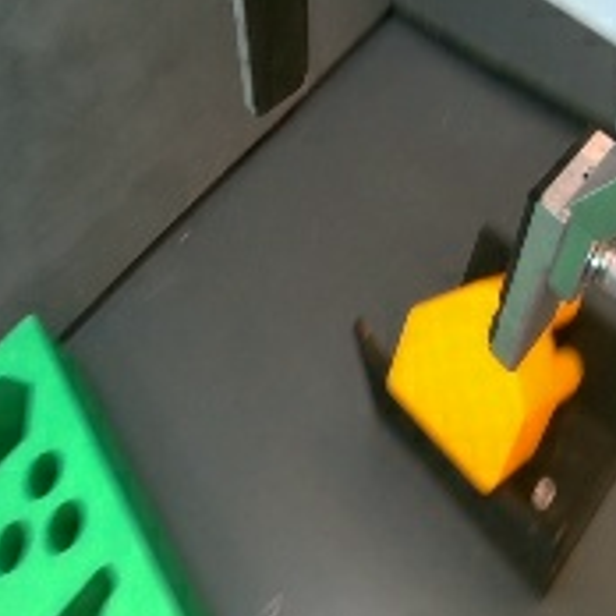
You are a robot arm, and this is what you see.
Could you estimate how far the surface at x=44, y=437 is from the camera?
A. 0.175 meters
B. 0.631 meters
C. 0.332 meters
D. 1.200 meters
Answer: C
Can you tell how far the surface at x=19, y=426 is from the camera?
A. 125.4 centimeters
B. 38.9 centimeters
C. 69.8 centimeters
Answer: B
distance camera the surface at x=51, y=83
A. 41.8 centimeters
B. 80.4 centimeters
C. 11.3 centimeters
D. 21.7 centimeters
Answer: A
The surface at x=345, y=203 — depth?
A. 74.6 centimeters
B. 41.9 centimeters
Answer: B
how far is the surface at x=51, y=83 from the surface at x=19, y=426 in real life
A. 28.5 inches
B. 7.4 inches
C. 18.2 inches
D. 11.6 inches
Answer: B
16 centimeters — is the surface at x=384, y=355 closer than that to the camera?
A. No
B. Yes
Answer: A
